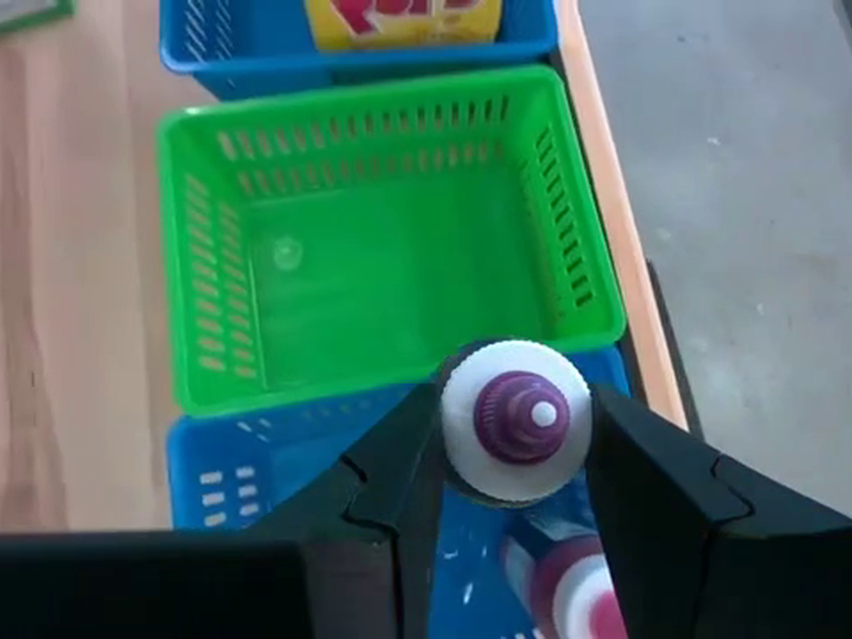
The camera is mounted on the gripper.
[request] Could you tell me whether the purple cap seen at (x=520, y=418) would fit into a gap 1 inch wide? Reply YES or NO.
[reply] YES
